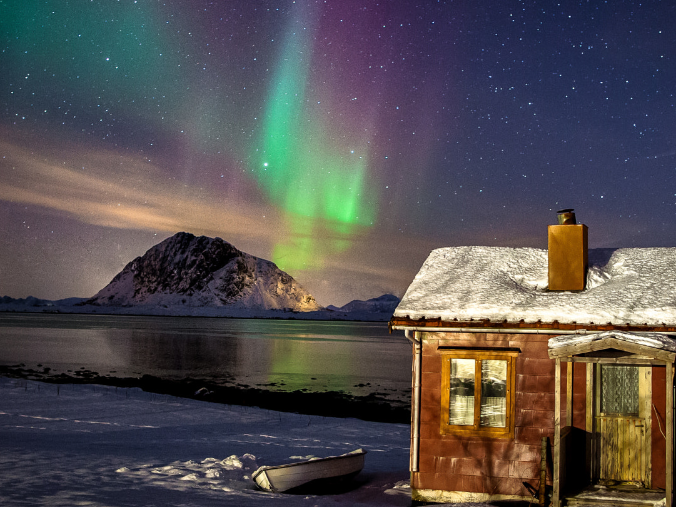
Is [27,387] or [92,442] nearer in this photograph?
[92,442]

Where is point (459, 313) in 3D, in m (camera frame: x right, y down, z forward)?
(2.34, 1.16, 13.20)

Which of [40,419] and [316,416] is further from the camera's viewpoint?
[316,416]

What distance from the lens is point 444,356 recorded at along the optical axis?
44.0 ft

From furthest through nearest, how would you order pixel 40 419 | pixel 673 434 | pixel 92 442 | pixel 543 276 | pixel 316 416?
pixel 316 416
pixel 40 419
pixel 92 442
pixel 543 276
pixel 673 434

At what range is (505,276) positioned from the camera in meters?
14.9

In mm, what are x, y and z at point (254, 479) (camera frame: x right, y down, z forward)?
(-1719, 4751, 14850)

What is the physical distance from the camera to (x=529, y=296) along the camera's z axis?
13.7 metres

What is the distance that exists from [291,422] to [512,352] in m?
15.3

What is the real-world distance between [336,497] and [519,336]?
5.03 metres

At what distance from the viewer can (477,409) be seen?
1315 centimetres

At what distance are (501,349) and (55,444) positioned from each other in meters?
12.6

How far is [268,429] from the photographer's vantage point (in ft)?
80.3

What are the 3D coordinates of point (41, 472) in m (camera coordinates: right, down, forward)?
(-6.15, 4.57, 15.04)

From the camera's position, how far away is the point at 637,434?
40.7 feet

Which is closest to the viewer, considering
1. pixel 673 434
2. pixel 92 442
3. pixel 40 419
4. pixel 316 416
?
pixel 673 434

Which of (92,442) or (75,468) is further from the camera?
(92,442)

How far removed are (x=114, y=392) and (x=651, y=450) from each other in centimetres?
2483

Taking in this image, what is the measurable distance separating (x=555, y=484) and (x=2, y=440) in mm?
14626

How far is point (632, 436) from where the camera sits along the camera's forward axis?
40.8ft

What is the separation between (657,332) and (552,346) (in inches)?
73.7

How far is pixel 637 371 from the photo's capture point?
41.6ft

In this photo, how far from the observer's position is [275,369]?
2339 inches
